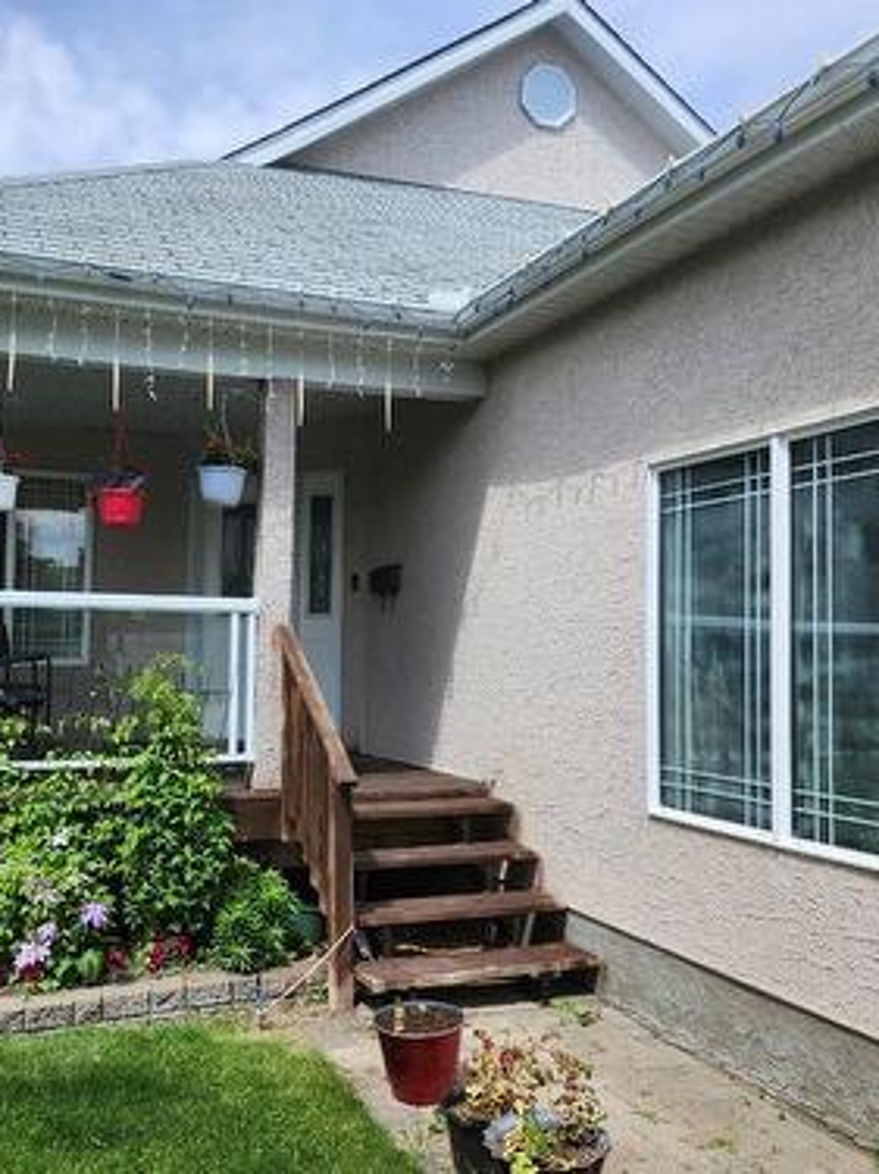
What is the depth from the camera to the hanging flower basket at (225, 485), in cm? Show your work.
Edge pixels: (198, 485), (246, 485)
True span parallel to the image plane ≈ 30.8 cm
Span in the image = 246 − 198 = 48 px
Focal length ≈ 1050 px
Depth = focal length × true span ÷ span in the image = 1050 × 30.8 ÷ 48 = 673.8 cm
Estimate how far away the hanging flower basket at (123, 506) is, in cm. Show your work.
Edge pixels: (96, 505), (144, 505)
True span parallel to the image plane ≈ 31.1 cm
Span in the image = 144 − 96 = 48 px
Depth = focal length × true span ÷ span in the image = 1050 × 31.1 ÷ 48 = 680.3 cm
